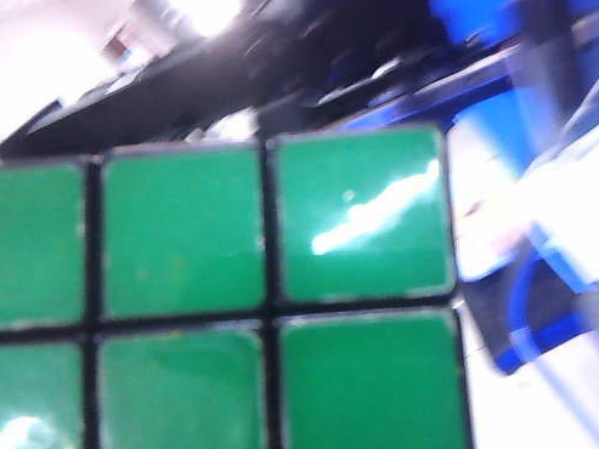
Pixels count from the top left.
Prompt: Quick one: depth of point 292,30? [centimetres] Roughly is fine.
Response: 31 cm

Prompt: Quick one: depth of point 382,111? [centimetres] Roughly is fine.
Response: 27 cm

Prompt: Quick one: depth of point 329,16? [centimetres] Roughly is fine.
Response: 30 cm

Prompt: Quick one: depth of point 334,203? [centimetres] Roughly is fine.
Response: 6 cm

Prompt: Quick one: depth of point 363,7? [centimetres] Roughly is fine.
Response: 29 cm

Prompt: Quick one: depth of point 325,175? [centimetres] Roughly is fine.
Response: 6 cm

